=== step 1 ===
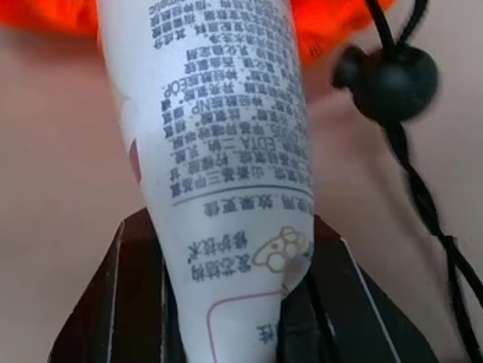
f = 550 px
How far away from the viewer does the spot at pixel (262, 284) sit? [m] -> 0.063
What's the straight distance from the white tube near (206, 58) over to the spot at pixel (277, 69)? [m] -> 0.010
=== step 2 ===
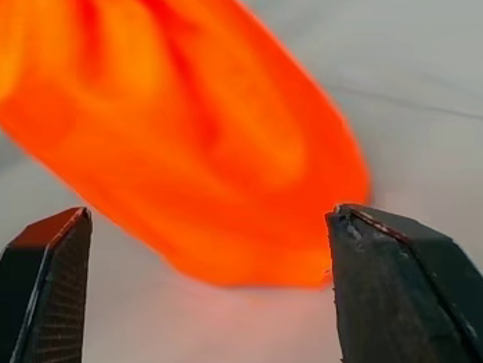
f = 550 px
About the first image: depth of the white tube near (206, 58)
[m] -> 0.071
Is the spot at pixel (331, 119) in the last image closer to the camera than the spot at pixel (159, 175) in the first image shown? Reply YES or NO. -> NO
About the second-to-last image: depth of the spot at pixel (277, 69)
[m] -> 0.075
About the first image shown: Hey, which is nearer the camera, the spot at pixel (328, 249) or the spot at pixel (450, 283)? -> spot at pixel (328, 249)
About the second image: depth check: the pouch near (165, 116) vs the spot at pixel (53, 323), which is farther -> pouch near (165, 116)
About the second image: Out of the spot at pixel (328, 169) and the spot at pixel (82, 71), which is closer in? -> spot at pixel (82, 71)
